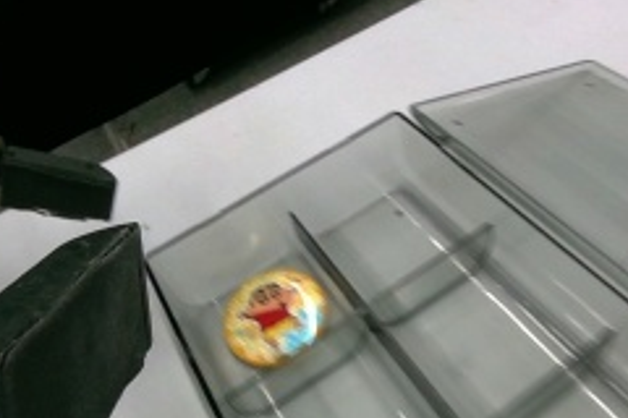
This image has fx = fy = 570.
the glittery yellow cartoon ball at [276, 309] camera range: 23 cm
the glittery yellow cartoon ball at [276, 309] breadth: 4 cm
